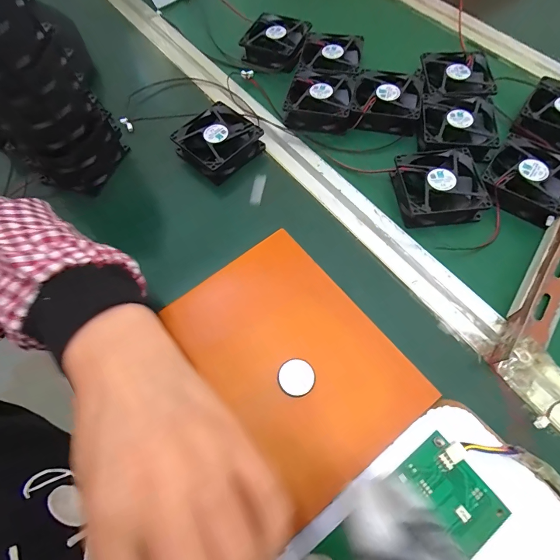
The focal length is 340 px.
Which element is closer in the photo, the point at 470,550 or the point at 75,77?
the point at 470,550

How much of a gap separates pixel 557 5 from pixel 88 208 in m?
1.090

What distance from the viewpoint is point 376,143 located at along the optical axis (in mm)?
404

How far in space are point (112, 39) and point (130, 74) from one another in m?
0.063

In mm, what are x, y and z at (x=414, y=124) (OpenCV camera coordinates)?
(159, -184, 396)

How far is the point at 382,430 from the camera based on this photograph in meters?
0.256

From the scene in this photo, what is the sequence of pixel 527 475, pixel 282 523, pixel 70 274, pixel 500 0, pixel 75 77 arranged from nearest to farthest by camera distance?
1. pixel 282 523
2. pixel 70 274
3. pixel 527 475
4. pixel 75 77
5. pixel 500 0

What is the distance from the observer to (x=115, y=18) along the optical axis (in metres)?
0.581

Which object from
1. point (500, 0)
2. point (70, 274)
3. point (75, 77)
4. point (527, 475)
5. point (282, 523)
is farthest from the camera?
point (500, 0)

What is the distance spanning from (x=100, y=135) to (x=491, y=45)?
52.9cm

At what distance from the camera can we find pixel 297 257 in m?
0.319

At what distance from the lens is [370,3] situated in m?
0.553

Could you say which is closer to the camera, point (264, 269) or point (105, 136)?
point (264, 269)

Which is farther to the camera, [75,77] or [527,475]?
[75,77]

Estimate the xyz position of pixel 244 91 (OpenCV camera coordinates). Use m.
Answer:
(-0.049, -0.260, 0.464)

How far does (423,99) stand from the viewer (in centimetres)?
39.7

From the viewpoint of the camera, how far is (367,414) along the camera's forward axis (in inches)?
10.25

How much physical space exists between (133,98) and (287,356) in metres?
0.415

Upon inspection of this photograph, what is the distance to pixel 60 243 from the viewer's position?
0.760 feet

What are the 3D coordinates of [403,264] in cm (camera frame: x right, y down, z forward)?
(12.3, -1.5, 33.3)

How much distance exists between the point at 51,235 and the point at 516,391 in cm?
38.0

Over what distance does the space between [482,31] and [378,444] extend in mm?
553

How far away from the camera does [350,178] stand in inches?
17.07
